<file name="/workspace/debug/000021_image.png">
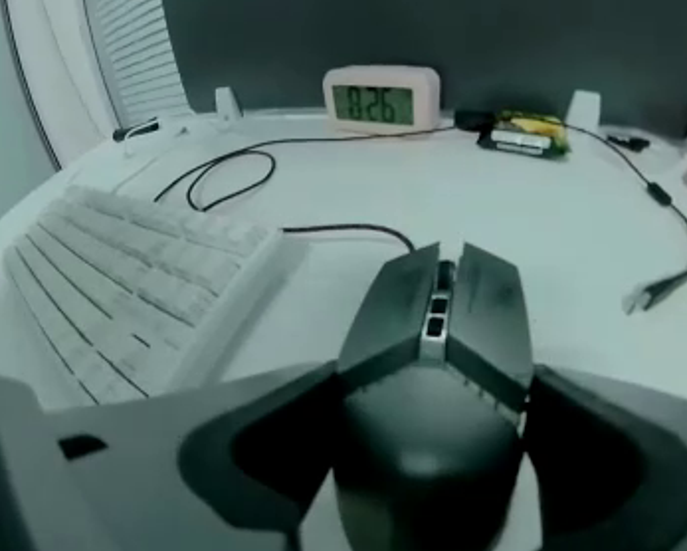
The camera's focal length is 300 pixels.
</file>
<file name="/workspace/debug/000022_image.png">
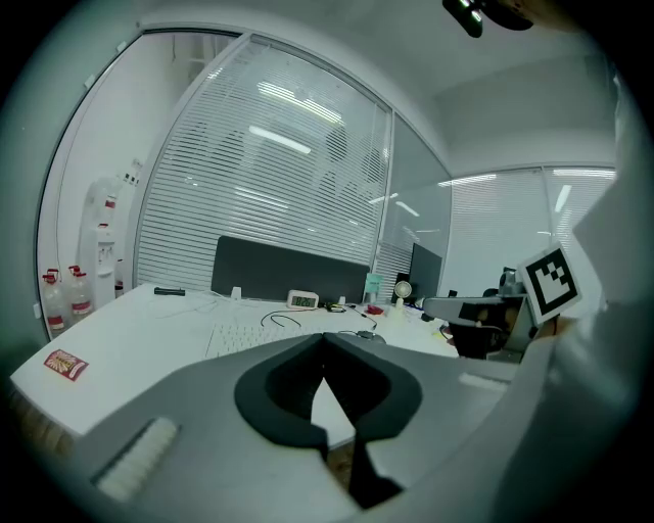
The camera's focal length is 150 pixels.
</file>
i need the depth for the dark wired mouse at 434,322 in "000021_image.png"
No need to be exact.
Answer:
About 0.10 m
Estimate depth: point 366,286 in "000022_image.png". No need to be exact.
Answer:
About 0.92 m
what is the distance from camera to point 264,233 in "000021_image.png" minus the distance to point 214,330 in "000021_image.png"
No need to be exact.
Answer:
About 0.04 m
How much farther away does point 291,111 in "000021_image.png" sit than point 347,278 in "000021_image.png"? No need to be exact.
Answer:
About 0.24 m
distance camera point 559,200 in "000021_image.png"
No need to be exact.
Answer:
About 0.19 m
